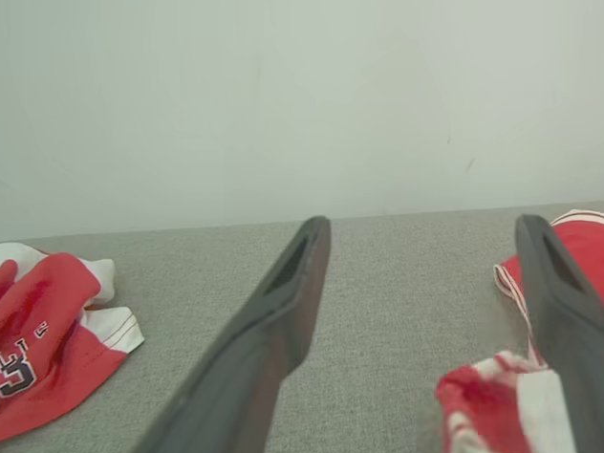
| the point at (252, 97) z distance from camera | 591mm |
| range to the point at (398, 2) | 533mm |
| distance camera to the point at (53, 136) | 620mm |
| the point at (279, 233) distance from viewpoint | 458mm |
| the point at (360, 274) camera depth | 369mm |
